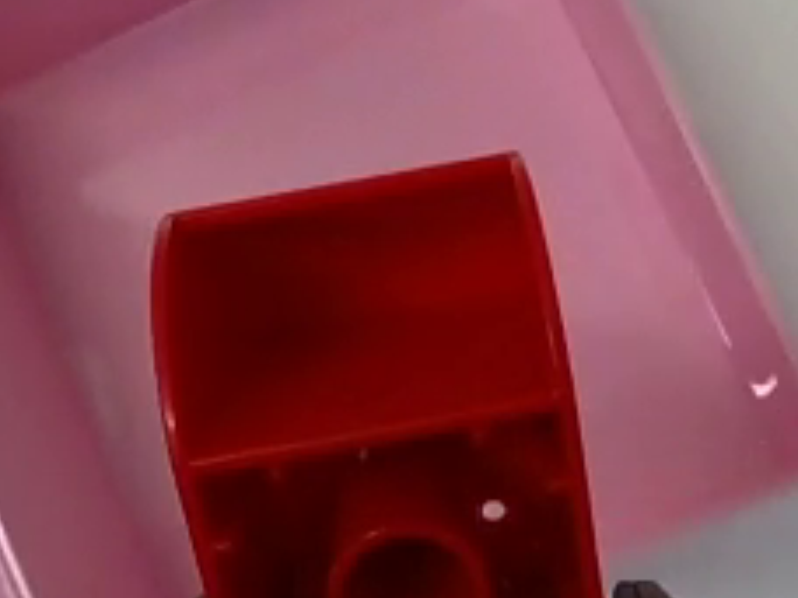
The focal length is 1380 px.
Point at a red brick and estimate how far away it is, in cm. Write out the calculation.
Pixel: (383, 442)
Edge pixels: (193, 546), (585, 474)
Span in pixels = √((585 − 193)² + (546 − 474)²) = 399 px
True span ≈ 3.4 cm
Distance from the camera = focal length × true span / span in pixels = 1380 × 3.4 / 399 = 11.8 cm
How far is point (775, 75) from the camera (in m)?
0.317
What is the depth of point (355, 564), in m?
0.119
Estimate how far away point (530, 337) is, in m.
0.122
